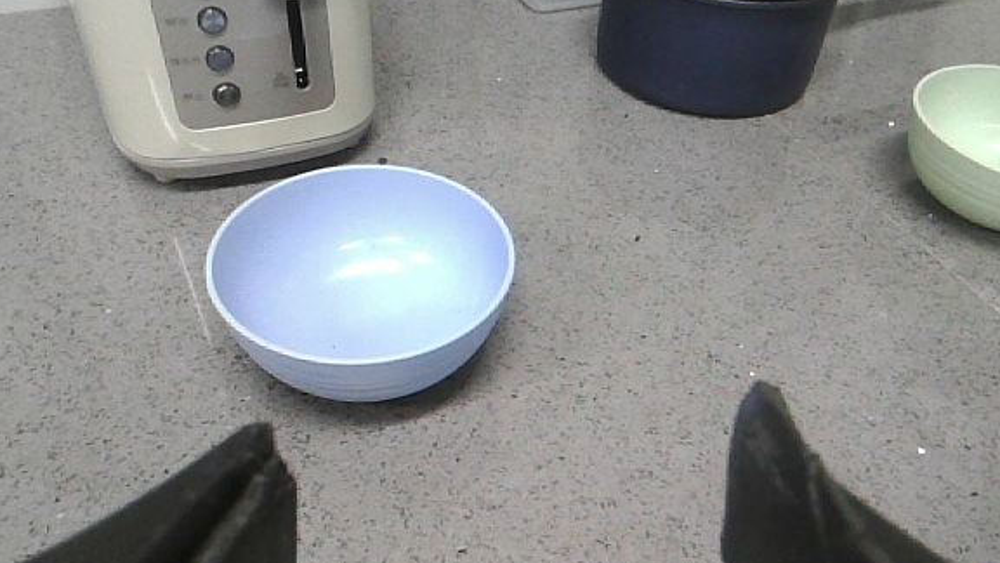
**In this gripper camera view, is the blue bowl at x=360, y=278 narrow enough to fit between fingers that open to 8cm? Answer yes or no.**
No.

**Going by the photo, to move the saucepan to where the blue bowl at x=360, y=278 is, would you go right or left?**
Left.

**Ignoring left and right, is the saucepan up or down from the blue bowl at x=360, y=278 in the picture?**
Up.

